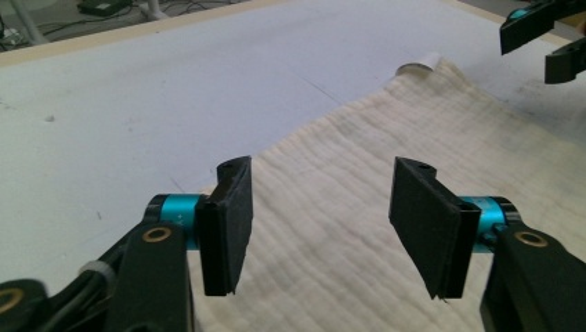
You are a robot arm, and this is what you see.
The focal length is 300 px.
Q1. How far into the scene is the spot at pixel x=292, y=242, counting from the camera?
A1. 159 mm

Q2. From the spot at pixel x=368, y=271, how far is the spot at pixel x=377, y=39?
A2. 291 mm

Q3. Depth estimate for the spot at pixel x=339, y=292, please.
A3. 143 mm

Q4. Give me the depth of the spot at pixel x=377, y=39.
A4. 351 mm

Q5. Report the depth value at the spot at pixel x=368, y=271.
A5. 151 mm

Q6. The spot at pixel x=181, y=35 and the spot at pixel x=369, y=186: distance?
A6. 255 mm

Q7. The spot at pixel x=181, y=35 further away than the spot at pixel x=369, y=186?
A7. yep

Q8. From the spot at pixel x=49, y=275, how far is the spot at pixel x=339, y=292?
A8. 135 mm

